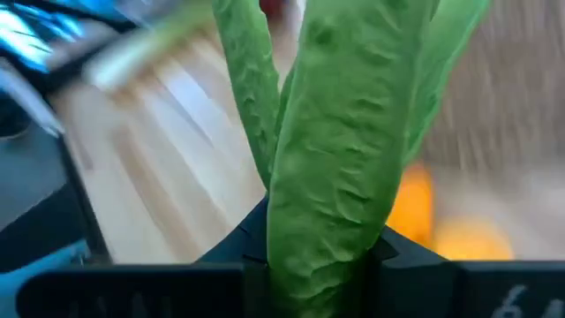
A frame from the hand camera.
depth reading for the leaves at (340, 151): 2.5 inches
pixel (318, 262) depth estimate: 2.5 inches
depth gap pixel (230, 229) vs pixel (376, 201): 11.2 inches
